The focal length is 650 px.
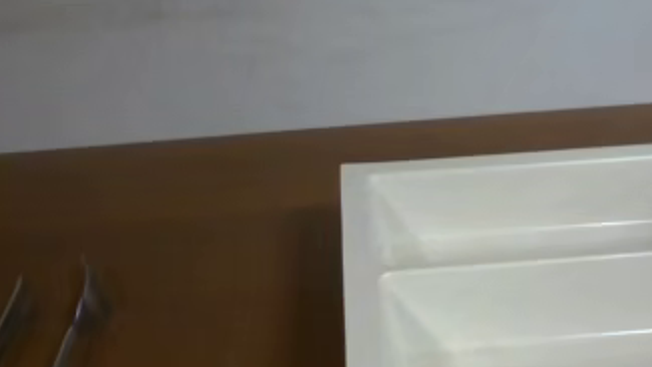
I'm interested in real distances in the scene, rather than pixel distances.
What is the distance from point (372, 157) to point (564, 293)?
0.257 meters

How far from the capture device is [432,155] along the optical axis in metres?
0.560

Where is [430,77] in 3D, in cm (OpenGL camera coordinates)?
(9.8, 10.0, -61.4)

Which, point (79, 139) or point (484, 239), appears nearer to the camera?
point (484, 239)

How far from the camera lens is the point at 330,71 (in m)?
0.613

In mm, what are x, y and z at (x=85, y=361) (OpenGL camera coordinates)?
(-136, -101, -367)

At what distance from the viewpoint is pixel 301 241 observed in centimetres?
45.7

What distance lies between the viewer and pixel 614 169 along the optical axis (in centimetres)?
42.6

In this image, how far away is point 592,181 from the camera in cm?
42.9

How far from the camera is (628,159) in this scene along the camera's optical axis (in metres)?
0.424

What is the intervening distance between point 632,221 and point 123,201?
0.387m

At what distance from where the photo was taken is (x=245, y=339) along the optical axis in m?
0.372

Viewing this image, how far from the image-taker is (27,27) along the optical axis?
0.596 metres

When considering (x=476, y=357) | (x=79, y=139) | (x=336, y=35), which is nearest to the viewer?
(x=476, y=357)

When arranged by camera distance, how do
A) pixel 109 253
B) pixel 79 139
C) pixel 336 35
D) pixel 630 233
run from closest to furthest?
pixel 630 233
pixel 109 253
pixel 336 35
pixel 79 139

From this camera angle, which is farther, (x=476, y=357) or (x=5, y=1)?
(x=5, y=1)

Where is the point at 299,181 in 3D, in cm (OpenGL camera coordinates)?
(-2.1, 0.1, -53.9)

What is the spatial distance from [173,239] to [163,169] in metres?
0.123

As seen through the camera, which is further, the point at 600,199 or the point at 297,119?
the point at 297,119

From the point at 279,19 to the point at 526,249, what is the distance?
30.6cm

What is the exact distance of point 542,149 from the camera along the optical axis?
0.553 metres

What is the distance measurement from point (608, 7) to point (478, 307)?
376 millimetres

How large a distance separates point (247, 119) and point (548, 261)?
0.369 metres
